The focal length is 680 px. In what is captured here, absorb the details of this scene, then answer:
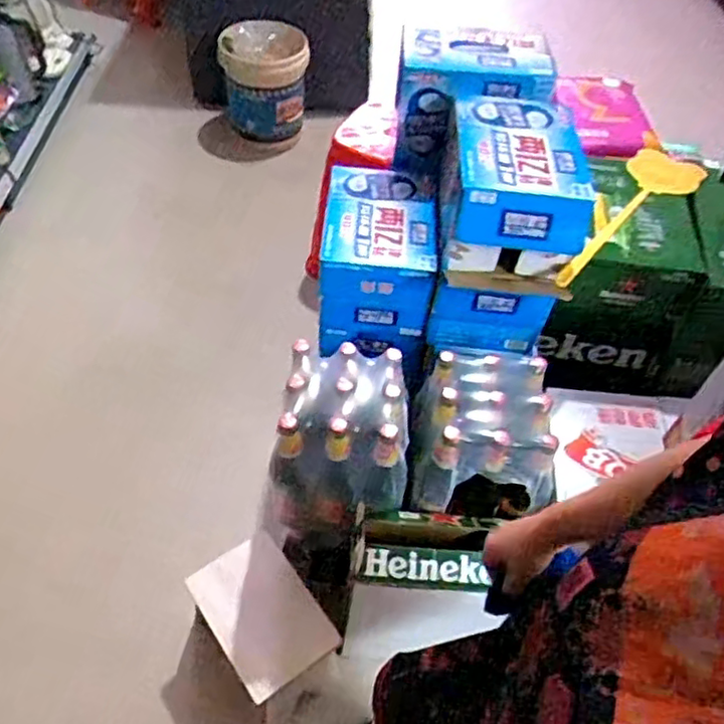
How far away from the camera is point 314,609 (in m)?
1.193

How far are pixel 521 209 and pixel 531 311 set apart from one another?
0.198m

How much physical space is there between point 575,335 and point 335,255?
47.6cm

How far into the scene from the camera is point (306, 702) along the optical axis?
1.242 meters

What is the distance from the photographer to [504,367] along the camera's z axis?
108.2 centimetres

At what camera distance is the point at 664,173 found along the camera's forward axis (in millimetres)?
1326

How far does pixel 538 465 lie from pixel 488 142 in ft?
1.729

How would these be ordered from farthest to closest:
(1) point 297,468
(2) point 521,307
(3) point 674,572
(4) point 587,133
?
(4) point 587,133 > (2) point 521,307 > (1) point 297,468 > (3) point 674,572

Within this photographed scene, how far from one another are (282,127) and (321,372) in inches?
65.92

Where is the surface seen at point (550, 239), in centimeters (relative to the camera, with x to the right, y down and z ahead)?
(29.6, -19.2, 106.6)

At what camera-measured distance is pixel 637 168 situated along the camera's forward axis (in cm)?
130.1

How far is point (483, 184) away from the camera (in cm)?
101.4

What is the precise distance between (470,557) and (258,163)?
1833mm

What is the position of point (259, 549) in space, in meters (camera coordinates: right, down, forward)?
(-0.188, 0.345, 1.249)

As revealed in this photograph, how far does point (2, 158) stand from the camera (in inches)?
81.84

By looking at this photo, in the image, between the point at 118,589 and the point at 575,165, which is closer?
the point at 575,165

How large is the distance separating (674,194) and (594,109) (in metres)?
0.910

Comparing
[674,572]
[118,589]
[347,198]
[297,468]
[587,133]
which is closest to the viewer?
[674,572]

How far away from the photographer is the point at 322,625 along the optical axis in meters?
1.175

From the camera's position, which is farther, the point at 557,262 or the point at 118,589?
the point at 118,589

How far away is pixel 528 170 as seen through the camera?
1076mm

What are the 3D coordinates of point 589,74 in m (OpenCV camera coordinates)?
(0.723, -0.911, 2.153)
